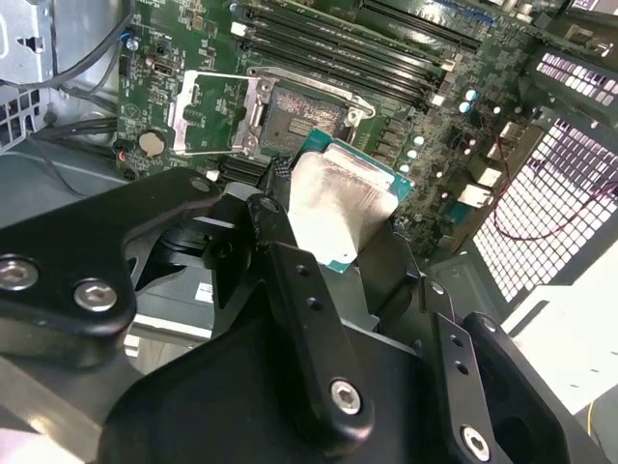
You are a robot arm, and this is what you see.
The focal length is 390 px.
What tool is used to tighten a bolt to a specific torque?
A torque wrench
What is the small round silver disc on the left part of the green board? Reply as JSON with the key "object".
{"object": "coin cell battery"}
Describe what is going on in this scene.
A black mechanical gripper is holding a computer processor over a green motherboard. The board sits inside an open computer case, with an open metal socket frame near the processor. Cables and perforated metal panels are visible around the sides.
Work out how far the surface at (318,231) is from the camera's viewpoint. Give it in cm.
15.4 cm
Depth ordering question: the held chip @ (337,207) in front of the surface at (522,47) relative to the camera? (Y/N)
Y
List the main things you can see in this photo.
Black gripper, processor, green circuit board, memory slots, computer case, wires
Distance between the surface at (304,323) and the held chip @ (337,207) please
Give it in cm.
8.1 cm
